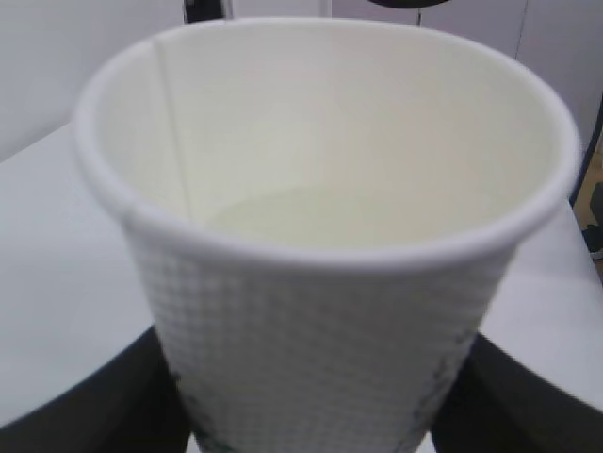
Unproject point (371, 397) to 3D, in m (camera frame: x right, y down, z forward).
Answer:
(0.011, 0.029, 0.073)

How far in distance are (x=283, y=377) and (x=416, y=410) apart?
0.100 feet

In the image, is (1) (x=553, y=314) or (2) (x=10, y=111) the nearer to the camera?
(1) (x=553, y=314)

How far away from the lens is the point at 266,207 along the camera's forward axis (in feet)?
0.428

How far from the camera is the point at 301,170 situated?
12.8 cm

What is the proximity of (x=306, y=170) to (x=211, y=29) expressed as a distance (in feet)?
0.145

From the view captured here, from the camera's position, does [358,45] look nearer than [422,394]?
No

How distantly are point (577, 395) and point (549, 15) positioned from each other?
116.5 cm

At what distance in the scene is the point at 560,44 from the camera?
116.3 cm

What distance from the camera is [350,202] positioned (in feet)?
0.429

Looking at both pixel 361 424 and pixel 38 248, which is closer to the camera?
pixel 361 424

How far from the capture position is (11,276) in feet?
1.161

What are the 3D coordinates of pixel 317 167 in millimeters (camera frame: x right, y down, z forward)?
(4, -12, 128)

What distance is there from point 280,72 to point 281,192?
33 millimetres

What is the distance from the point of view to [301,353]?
0.064 metres

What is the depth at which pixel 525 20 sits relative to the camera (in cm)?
118.7

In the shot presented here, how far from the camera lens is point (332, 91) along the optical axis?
0.386 feet
